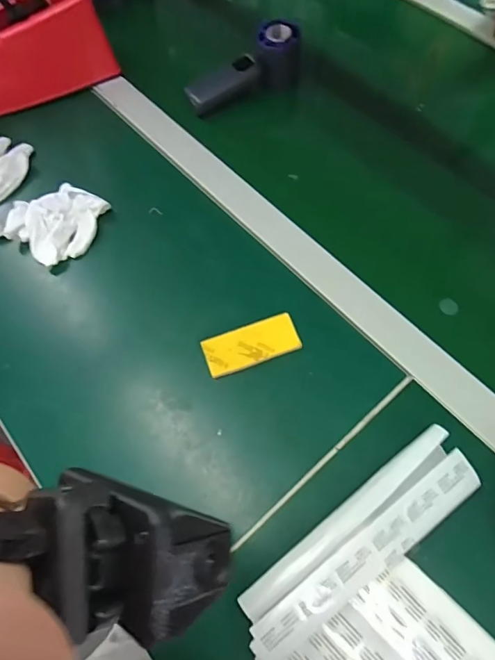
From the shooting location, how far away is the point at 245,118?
1.801 ft

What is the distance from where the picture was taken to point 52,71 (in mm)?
522

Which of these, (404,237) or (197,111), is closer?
(197,111)

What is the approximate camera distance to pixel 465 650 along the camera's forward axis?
29.6 centimetres

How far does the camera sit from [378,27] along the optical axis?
0.719 metres

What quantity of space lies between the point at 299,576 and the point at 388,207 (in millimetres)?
467

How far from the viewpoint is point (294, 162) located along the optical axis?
1.873ft

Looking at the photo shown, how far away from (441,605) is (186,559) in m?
0.283

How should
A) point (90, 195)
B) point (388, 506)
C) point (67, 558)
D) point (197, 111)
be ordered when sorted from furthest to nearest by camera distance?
1. point (197, 111)
2. point (90, 195)
3. point (388, 506)
4. point (67, 558)

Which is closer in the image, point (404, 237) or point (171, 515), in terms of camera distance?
point (171, 515)

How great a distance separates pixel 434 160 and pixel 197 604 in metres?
0.570

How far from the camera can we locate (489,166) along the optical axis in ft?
1.678

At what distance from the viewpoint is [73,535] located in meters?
0.111

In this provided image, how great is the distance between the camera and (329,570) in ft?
0.989

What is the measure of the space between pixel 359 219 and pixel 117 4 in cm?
46.8

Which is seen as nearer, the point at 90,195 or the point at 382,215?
the point at 90,195

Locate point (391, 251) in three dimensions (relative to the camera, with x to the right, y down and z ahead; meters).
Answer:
(0.204, -0.110, 0.608)

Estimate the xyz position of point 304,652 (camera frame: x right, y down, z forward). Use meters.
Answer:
(0.040, 0.224, 0.299)

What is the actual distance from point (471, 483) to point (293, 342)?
0.180 metres

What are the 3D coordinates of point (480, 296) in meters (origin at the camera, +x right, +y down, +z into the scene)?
(0.312, -0.045, 0.576)

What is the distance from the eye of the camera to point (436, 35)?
66.4 centimetres

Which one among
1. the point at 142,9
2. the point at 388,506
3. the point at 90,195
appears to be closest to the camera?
the point at 388,506

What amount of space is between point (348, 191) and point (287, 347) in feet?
0.972
